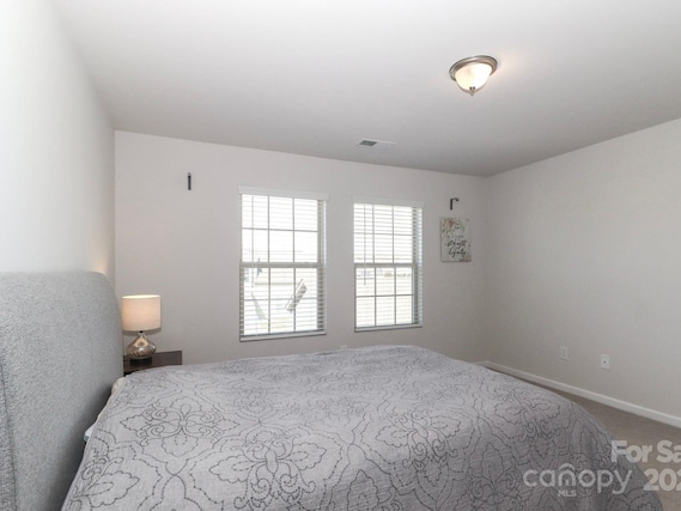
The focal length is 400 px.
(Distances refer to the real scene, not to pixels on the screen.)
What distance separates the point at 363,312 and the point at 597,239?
8.09 ft

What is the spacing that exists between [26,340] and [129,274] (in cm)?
268

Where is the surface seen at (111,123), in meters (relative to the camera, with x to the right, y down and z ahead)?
(-1.83, -1.06, 3.23)

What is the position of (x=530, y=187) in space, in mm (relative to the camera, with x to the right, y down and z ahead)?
(2167, -776, 4434)

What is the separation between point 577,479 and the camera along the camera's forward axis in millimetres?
1622

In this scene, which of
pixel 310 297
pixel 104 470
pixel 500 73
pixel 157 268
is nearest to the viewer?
pixel 104 470

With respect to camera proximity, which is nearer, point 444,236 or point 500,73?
point 500,73

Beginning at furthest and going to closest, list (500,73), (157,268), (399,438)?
(157,268) > (500,73) > (399,438)

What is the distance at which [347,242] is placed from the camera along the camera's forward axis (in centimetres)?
435

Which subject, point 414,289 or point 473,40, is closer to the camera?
point 473,40

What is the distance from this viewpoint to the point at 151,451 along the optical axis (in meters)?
1.24

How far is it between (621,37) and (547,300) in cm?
289

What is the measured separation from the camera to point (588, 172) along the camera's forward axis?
3.79 m

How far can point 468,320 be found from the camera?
16.4ft

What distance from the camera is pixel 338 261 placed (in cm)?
429

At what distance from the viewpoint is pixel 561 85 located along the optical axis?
2500mm

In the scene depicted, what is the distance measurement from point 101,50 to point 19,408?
6.53ft

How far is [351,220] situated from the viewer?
437 cm

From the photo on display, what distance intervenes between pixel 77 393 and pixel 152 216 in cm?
240

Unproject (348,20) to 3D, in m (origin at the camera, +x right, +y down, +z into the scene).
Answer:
(0.04, -1.11, 1.87)

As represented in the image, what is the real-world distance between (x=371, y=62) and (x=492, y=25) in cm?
66

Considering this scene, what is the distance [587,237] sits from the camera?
3822 millimetres
